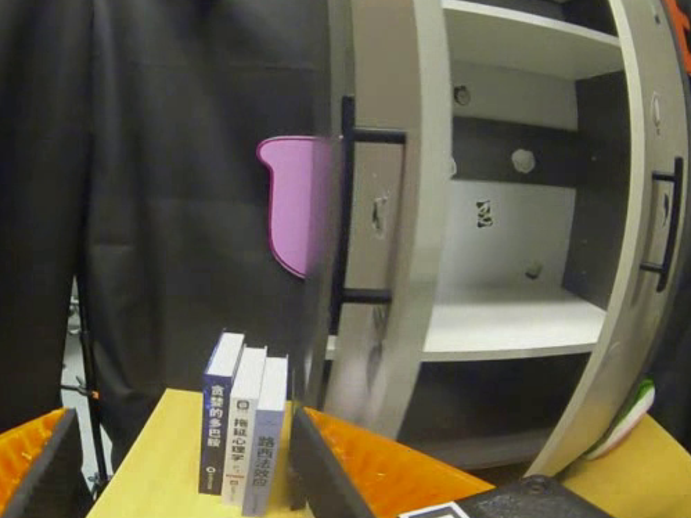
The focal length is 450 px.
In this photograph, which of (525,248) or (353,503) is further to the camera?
(525,248)

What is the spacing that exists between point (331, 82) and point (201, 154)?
1.376ft

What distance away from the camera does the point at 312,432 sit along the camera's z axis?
13.8cm

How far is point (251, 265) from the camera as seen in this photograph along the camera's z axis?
82.6 cm

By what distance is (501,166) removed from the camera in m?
0.743

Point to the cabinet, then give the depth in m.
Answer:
(521, 176), 0.755 m

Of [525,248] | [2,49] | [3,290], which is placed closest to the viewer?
[2,49]

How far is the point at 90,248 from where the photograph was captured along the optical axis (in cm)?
69.6

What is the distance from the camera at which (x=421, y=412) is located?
0.680 m

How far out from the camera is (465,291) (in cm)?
77.8

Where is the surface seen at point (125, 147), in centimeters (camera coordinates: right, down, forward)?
(-38.4, -22.8, 69.2)

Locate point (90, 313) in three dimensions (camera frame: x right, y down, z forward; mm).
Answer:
(-476, 130, 738)

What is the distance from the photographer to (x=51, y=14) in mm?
477

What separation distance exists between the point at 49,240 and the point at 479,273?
2.405ft

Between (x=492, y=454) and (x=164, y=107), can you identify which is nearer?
(x=492, y=454)

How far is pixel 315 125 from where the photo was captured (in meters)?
0.737

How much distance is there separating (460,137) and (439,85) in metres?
0.561

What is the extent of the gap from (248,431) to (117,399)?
16.90 inches
